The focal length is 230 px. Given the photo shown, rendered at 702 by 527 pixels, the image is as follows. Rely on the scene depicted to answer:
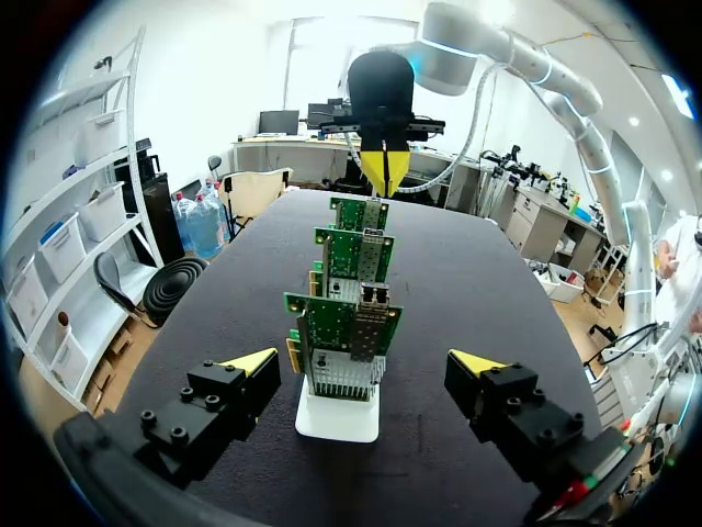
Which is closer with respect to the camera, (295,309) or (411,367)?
(295,309)

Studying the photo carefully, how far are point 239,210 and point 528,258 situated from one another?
2.324m

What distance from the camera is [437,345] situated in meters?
0.279

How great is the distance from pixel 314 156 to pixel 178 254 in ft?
6.772

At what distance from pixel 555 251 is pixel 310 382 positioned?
2389mm

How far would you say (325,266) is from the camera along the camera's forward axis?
19.1 centimetres

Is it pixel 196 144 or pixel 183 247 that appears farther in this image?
pixel 196 144

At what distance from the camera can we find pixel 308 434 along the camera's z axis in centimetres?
17.1

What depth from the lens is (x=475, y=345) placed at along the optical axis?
281mm

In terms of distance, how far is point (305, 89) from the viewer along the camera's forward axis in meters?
2.363

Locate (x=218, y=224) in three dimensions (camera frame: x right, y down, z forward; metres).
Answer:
(-1.103, -0.340, 1.517)

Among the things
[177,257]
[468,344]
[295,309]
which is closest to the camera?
[295,309]

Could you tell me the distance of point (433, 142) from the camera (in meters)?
2.498

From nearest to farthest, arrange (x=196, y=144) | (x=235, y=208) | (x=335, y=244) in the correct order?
(x=335, y=244) → (x=235, y=208) → (x=196, y=144)

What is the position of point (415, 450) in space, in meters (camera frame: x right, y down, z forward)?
(0.052, 0.177, 0.169)

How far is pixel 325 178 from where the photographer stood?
291.8cm

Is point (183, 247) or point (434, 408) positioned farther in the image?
point (183, 247)

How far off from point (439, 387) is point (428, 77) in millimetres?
435

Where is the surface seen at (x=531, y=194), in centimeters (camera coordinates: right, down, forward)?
(145.9, -63.2, 151.7)

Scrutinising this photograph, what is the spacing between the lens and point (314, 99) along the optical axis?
8.039ft

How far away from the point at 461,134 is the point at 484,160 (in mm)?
471

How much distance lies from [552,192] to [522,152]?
0.643 meters

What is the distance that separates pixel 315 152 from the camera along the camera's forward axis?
2.689m
